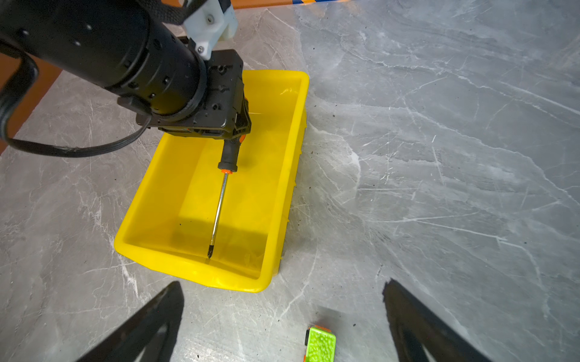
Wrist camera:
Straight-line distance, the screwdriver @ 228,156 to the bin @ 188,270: 11.7 cm.
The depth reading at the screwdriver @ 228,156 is 23.3 cm.
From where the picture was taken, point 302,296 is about 24.7 cm away.
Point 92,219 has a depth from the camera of 36.6 cm.
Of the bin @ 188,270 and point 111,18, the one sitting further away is the bin @ 188,270.
